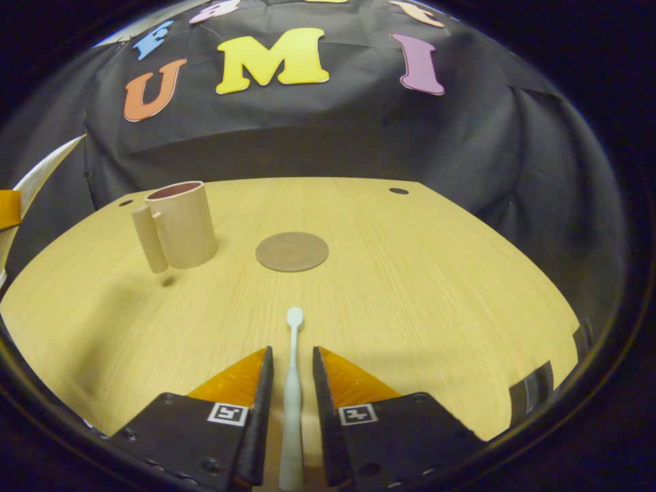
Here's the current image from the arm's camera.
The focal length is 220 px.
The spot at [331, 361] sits 5 in from the camera.
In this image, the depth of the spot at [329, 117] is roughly 21 in.
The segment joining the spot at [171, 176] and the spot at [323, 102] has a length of 22 in.
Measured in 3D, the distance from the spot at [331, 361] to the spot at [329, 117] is 25 in.
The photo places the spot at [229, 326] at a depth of 7 in.
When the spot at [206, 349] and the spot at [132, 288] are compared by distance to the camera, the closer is the spot at [206, 349].
